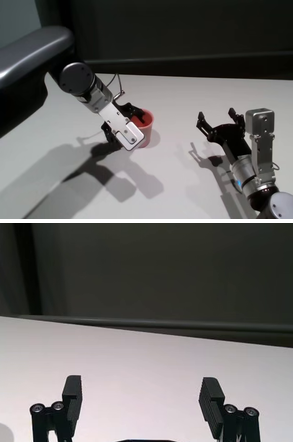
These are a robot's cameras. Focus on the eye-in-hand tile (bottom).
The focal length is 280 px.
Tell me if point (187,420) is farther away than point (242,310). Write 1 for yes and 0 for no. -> 0
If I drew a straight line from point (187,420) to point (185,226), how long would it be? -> It's about 68.9 centimeters.
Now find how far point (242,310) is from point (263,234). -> Around 23.8 centimeters.
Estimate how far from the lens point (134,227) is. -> It's roughly 85.8 centimeters from the lens.
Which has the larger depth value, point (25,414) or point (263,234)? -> Farther: point (263,234)
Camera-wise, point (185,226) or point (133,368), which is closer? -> The nearer one is point (133,368).
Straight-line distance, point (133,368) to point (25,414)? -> That's roughly 14.8 centimeters.
